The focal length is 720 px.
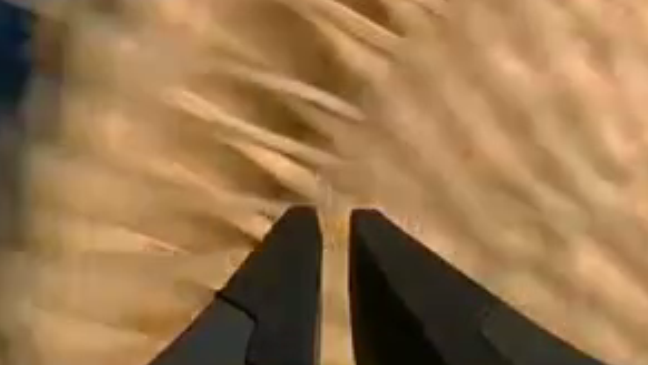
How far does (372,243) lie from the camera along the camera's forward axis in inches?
3.60

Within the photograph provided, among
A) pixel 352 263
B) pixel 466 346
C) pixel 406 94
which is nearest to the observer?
pixel 466 346

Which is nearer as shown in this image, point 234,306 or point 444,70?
point 234,306

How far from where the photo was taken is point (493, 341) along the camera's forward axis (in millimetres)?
68

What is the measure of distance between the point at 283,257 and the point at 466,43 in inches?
3.71

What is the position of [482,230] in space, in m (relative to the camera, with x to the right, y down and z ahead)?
(0.036, 0.011, 0.171)

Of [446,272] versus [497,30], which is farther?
[497,30]

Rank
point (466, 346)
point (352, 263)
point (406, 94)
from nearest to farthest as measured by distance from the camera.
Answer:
1. point (466, 346)
2. point (352, 263)
3. point (406, 94)

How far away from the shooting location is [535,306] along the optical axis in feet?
0.586

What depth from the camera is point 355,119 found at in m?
0.158

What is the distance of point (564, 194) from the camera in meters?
0.177

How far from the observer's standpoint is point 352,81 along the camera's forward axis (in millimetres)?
158

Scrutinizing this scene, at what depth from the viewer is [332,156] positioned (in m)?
0.159

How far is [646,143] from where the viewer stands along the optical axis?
18.1cm

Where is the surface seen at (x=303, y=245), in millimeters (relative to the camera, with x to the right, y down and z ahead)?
(-3, 8, 90)

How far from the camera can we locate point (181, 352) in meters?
0.065

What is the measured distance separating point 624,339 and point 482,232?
0.169 ft

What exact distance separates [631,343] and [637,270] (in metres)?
0.019

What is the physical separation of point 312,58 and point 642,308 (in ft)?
0.351

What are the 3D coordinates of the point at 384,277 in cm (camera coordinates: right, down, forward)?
(0.6, 1.0, 8.1)

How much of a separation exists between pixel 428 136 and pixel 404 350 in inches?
3.75

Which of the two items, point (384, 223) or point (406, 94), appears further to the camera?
point (406, 94)

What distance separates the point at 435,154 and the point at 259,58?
46mm
